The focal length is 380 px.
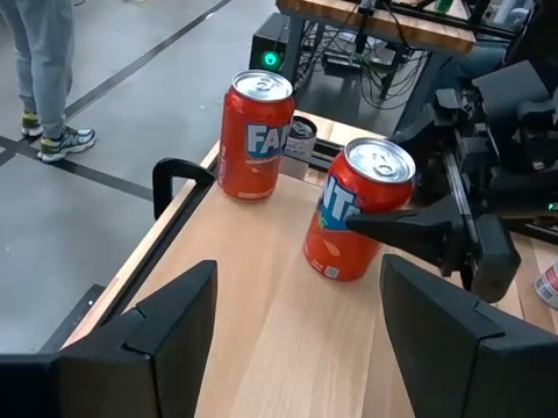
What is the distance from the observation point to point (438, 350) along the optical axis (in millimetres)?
77

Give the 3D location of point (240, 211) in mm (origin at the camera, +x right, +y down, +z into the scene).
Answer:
(-41, 3, 395)

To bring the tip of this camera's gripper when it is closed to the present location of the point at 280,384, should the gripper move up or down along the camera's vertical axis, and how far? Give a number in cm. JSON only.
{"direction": "down", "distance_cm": 11.0}

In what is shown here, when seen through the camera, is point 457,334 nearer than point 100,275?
Yes

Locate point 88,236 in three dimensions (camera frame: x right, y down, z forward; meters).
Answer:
(-0.804, 0.116, 1.544)

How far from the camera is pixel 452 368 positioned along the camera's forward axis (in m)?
0.073

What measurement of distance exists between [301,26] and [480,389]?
5.673 ft

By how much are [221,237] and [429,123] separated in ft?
0.690

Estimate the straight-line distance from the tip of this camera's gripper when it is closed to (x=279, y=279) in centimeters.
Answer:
23.8

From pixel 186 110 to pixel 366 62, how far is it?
129.7 centimetres

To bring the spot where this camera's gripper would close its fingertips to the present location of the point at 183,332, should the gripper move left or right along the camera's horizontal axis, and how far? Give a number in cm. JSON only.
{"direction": "left", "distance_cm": 2.3}

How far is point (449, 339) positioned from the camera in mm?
74

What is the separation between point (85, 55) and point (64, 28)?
4.263 feet

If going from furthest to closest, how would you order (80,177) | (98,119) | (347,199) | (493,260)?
(98,119) > (80,177) > (347,199) > (493,260)

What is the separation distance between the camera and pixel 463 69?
5.737ft

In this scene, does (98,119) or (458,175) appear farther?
(98,119)

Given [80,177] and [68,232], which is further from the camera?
[80,177]

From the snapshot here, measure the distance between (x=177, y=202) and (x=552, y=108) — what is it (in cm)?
48.7

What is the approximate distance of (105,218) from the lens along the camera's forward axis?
1619mm

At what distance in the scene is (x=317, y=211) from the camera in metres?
0.321

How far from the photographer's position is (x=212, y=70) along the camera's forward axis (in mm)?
2731

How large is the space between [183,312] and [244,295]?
10.19 inches

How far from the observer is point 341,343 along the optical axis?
1.015 ft

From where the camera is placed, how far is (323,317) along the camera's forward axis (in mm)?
323

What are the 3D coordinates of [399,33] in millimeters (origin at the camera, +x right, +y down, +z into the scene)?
(464, -683, 1484)

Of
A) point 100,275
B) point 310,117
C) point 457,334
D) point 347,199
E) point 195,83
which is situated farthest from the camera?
point 195,83

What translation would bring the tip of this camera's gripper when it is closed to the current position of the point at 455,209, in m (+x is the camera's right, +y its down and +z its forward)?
(0.110, -0.020, 0.139)
